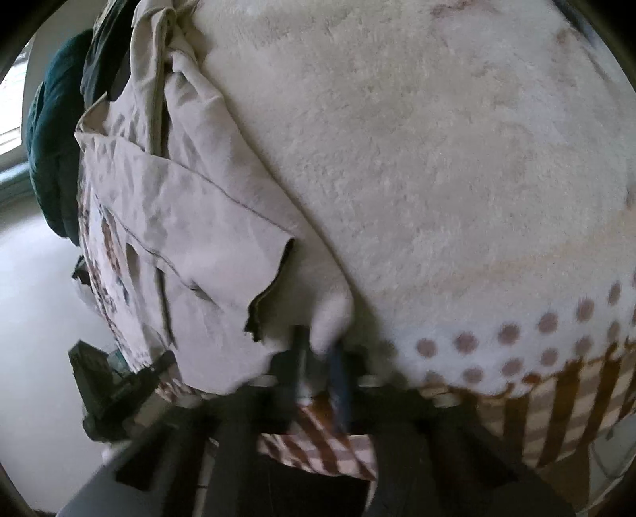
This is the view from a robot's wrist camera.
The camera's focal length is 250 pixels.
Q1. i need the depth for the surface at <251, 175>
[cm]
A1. 11.0 cm.

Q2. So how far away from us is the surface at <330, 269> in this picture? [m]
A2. 0.107 m.

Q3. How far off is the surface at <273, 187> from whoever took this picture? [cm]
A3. 10.9 cm.

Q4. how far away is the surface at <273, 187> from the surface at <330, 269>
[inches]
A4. 1.8 in.

